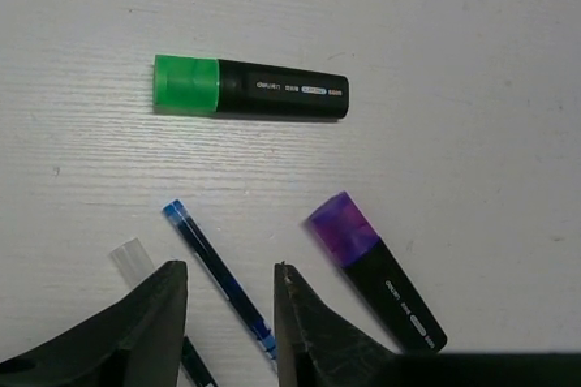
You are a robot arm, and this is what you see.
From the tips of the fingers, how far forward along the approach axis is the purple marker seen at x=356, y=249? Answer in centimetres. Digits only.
7.8
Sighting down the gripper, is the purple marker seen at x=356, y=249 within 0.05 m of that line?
no
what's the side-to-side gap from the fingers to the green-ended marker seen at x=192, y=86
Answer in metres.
left by 0.023
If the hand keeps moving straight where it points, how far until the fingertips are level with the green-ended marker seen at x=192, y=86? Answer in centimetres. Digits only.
13.1
